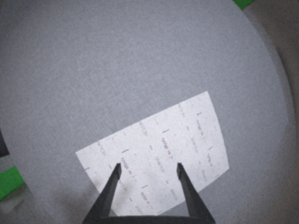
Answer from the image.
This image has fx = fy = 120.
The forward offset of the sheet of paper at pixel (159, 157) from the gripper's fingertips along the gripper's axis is 9 centimetres.
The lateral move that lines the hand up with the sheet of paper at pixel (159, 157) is 2 centimetres to the right.
